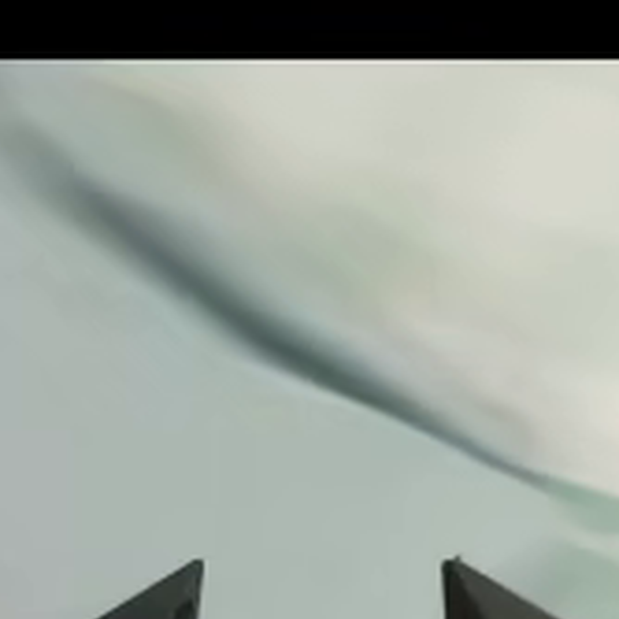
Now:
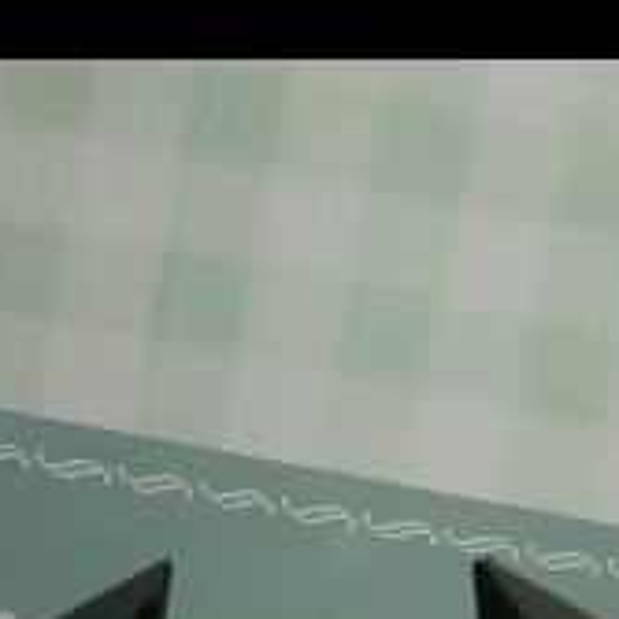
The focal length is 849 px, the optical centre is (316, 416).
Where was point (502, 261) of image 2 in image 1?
out of view
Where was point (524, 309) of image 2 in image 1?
out of view
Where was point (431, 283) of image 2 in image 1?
out of view
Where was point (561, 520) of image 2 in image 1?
out of view
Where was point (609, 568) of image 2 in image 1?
out of view
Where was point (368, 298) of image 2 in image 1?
out of view
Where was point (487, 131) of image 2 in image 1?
out of view
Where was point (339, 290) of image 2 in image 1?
out of view
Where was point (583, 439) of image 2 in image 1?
out of view
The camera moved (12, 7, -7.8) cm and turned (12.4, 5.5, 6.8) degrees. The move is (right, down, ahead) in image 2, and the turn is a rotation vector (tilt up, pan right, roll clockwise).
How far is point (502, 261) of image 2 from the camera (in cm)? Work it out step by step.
In image 1: out of view, so can't triangulate
Depth by eye ≈ 37.5 cm
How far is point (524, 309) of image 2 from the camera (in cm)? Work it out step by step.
In image 1: out of view, so can't triangulate
Depth by eye ≈ 37.5 cm
